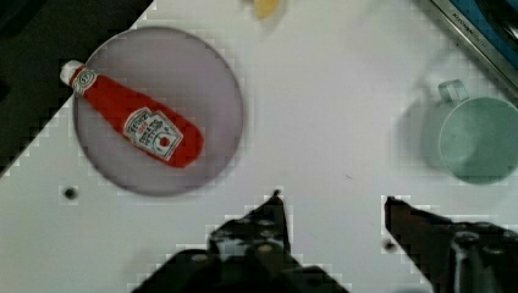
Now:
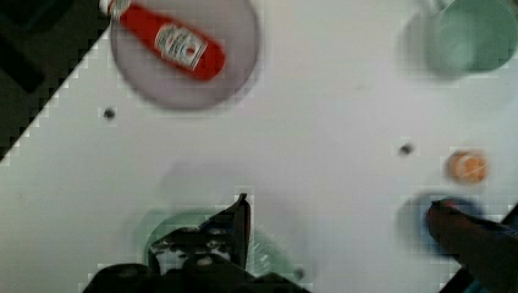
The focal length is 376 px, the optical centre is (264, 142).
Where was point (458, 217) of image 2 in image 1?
on the gripper
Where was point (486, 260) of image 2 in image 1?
on the gripper
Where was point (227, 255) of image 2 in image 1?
on the gripper
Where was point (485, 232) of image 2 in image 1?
on the gripper
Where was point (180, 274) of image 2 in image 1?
on the gripper
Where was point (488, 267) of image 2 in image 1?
on the gripper
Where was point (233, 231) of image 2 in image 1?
on the gripper
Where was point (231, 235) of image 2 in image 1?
on the gripper
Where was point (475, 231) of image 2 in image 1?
on the gripper
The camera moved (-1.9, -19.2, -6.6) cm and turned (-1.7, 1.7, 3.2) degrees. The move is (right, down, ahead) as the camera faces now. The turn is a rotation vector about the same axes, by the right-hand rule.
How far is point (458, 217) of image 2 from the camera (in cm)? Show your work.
In image 1: it moves with the camera, so can't triangulate
Depth ~ 15.0 cm
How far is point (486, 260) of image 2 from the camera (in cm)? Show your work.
In image 1: it moves with the camera, so can't triangulate
Depth ~ 12.9 cm
